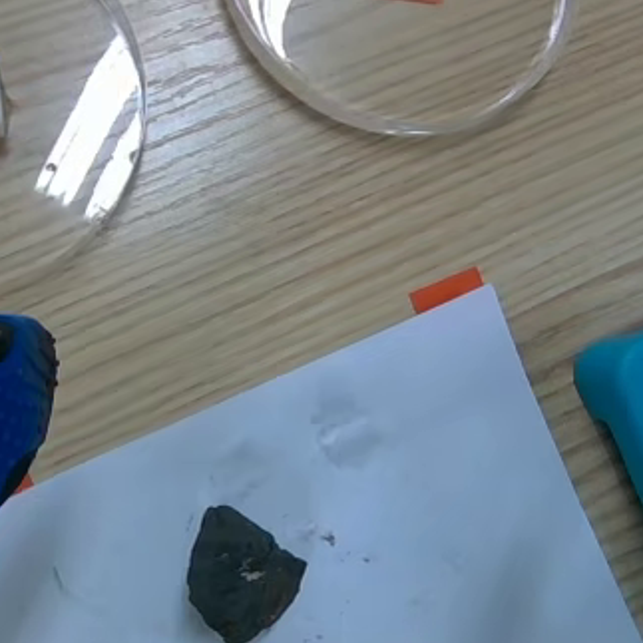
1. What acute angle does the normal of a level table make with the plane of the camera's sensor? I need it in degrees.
approx. 75 degrees
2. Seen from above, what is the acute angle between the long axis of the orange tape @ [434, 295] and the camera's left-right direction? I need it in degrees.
approx. 24 degrees
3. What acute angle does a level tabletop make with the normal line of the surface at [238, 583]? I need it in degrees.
approx. 76 degrees
